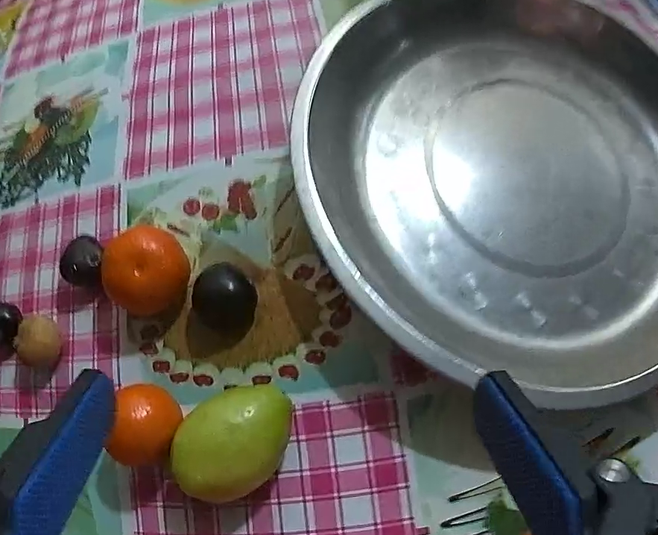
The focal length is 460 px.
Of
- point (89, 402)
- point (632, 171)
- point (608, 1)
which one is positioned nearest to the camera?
point (89, 402)

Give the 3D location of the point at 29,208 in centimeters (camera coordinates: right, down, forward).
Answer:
(-17.8, -3.4, 22.9)

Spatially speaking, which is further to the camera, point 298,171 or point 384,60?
point 384,60

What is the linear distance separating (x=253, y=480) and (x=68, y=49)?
0.310 metres

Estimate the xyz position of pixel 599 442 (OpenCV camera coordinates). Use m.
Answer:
(0.118, 0.076, 0.162)

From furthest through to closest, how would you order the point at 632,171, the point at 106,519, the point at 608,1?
the point at 608,1, the point at 632,171, the point at 106,519

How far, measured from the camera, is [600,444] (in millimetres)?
162

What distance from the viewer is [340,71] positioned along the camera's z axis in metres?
0.209

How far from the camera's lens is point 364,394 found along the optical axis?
18.6cm

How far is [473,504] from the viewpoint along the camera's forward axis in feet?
0.527

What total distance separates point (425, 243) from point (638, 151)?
0.141 metres

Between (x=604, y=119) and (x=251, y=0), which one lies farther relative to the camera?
(x=251, y=0)

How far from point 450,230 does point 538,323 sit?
0.193ft

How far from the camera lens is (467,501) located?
0.162 metres

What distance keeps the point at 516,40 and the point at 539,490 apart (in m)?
0.247

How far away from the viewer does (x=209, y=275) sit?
0.186 metres

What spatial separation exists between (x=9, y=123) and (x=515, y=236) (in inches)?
12.97

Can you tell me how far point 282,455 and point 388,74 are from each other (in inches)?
7.56

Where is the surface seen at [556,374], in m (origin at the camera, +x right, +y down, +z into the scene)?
(0.091, 0.043, 0.163)

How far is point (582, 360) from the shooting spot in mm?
171

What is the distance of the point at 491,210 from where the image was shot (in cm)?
20.7

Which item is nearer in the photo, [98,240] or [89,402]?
[89,402]

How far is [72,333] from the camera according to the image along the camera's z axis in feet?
0.667
